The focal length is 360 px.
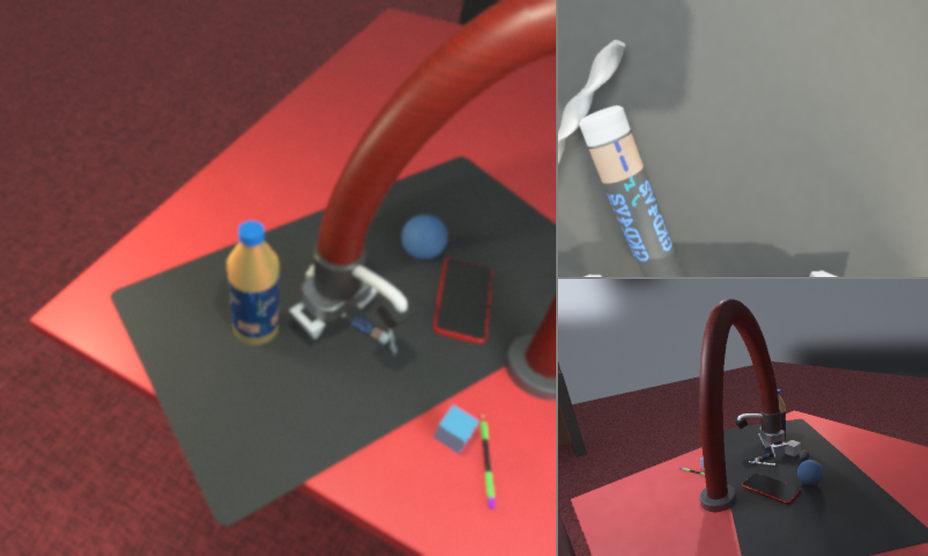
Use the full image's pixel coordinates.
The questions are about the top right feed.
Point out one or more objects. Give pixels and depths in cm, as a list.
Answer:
- marker (636, 204): 10.7 cm

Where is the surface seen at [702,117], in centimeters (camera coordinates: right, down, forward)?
(-1.3, -0.7, 11.5)

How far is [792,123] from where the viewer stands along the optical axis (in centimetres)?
11.7

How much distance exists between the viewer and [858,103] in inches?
4.59

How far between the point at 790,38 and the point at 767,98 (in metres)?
0.02

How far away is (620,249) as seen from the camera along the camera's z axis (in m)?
0.13

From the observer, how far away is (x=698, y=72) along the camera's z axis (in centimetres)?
11.1

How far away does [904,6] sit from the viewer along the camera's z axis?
0.11 m

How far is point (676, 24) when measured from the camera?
10.6 cm

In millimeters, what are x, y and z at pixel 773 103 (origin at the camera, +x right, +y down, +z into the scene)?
(10, -11, 115)

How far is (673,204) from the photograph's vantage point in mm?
123

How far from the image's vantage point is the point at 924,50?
0.370 ft
